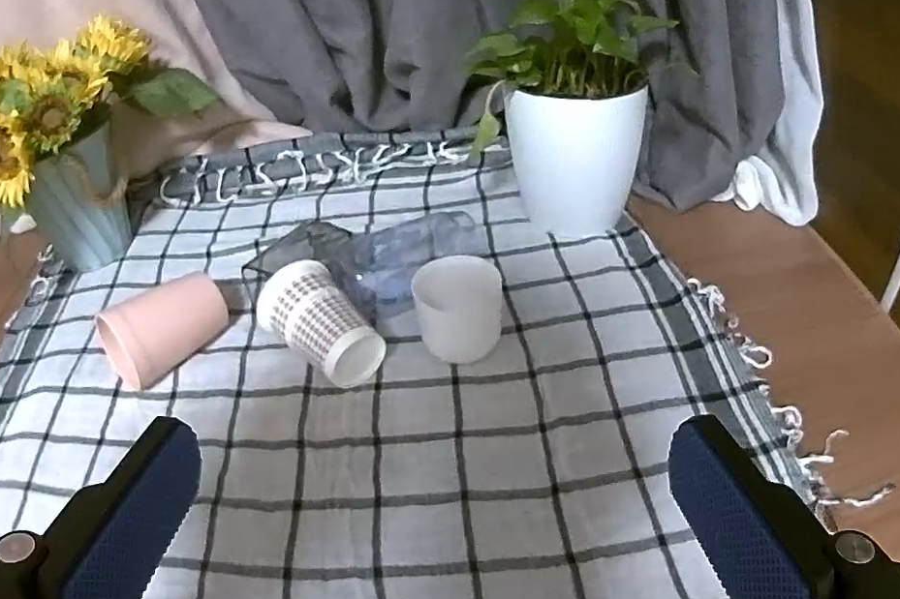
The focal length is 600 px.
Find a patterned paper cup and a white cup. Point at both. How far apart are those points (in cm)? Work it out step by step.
Patterned paper cup: at (324, 321), depth ≈ 43.6 cm
White cup: at (456, 310), depth ≈ 42.0 cm
Difference in the image plane ≈ 9.8 cm
Depth difference = 43.6 - 42.0 = 1.6 cm
Straight-line distance = √(difference in the image plane² + depth difference²) = √(9.8² + 1.6²) = 9.9 cm
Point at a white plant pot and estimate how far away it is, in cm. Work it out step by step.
Pixel: (575, 169)
Edges: (513, 166), (638, 160)
Size in the image = √((638 - 513)² + (166 - 160)²) = 125 px
True size ≈ 12.0 cm
Depth = focal length · true size / size in the image = 600 · 12.0 / 125 = 57.6 cm
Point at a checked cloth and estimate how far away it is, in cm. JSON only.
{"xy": [425, 508], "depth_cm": 35.6}
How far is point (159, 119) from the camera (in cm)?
66.8
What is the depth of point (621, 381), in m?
0.424
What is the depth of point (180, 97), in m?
0.602
